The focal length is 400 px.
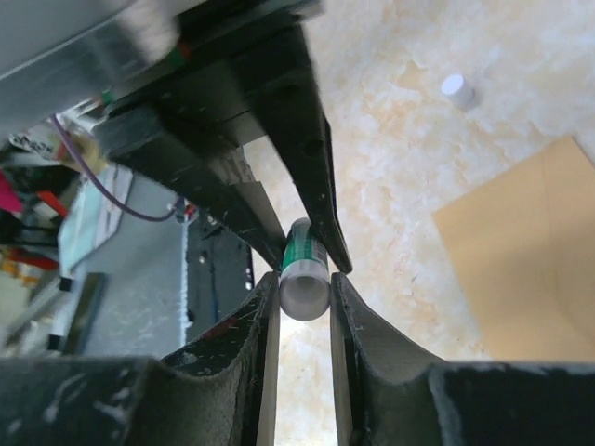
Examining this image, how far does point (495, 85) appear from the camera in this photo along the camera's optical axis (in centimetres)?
32.0

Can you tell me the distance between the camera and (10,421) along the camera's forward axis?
3.1cm

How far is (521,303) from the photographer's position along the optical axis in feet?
0.822

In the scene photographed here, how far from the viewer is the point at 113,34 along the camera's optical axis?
0.212 feet

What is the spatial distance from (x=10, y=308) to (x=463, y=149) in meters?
4.771

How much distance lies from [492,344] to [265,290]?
20.2cm

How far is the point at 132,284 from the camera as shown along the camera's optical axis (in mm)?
641

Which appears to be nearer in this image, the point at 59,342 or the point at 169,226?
the point at 169,226

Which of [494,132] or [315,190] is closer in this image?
[315,190]

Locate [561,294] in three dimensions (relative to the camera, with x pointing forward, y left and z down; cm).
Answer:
(23.6, -16.2, 4.4)

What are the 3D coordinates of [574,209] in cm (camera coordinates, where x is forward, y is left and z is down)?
(24.7, -17.7, -0.9)

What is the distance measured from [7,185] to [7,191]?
4.2cm

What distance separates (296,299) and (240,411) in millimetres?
78

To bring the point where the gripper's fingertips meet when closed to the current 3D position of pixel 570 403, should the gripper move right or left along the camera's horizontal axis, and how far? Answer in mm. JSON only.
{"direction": "right", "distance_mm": 18}

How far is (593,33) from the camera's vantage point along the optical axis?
0.279 meters

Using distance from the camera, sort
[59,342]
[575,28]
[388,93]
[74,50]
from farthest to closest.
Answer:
[59,342] → [388,93] → [575,28] → [74,50]

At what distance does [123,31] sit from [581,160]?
0.287m

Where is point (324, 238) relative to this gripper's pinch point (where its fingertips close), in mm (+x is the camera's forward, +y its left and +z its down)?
(28, -8, -15)

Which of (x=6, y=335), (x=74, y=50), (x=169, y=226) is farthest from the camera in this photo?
(x=6, y=335)

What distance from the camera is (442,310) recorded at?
0.287m

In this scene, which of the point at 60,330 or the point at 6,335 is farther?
the point at 6,335

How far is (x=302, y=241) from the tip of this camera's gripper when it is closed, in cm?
2.9

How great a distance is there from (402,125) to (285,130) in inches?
10.69

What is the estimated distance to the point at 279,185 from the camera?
478 mm

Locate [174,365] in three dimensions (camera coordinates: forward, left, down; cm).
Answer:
(6.8, 2.1, 2.4)

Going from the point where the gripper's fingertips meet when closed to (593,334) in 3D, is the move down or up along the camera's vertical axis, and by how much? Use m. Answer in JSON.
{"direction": "down", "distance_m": 0.042}

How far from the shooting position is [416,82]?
15.11 inches
